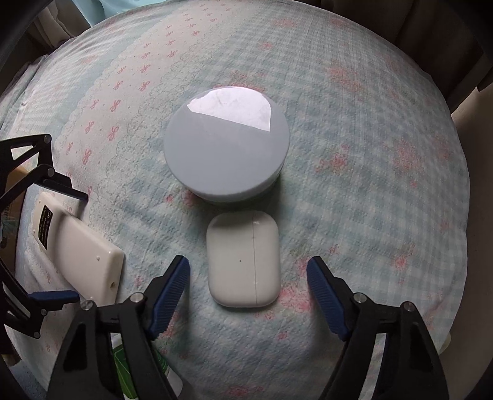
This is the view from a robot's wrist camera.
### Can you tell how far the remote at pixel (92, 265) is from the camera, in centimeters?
approximately 10.0 cm

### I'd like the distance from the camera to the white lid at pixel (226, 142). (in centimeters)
approximately 8.8 cm

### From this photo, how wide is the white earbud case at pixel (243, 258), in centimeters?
approximately 4.1 cm

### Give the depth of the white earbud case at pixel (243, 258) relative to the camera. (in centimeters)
approximately 10.0 cm

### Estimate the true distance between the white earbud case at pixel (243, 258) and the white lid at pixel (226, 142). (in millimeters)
approximately 62 mm

